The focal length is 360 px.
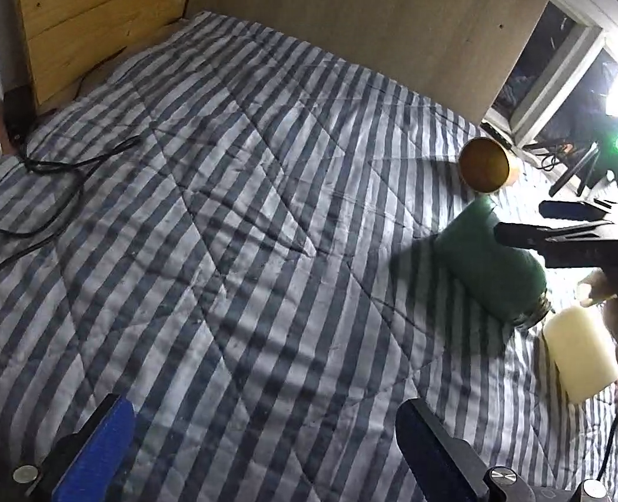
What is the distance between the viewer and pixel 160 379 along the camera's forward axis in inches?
7.93

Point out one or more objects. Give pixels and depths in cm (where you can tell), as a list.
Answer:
- cup (488,263): 30.4 cm
- cream lid (579,359)
- striped bed cover (205,225): 27.5 cm

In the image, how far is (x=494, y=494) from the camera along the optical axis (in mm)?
62

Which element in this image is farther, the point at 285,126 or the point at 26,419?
the point at 285,126

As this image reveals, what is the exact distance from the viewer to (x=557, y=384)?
0.31m

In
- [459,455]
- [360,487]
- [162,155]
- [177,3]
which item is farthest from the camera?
[177,3]

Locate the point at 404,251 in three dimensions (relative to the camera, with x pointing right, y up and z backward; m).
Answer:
(0.088, 0.001, -0.330)

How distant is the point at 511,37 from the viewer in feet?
1.51

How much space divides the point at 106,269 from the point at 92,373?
3.02 inches

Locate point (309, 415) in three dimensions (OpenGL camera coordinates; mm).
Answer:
(2, -106, -219)

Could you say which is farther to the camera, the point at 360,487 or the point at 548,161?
the point at 548,161

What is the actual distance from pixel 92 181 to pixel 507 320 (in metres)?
0.41

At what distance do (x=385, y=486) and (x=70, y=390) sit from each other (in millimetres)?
217

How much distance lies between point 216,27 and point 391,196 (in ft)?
1.34

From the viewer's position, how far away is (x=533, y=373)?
1.005ft

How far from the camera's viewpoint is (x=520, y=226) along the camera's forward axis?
0.25 metres

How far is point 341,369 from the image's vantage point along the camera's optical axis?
9.62 inches

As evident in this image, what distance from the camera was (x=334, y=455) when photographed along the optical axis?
0.21 meters
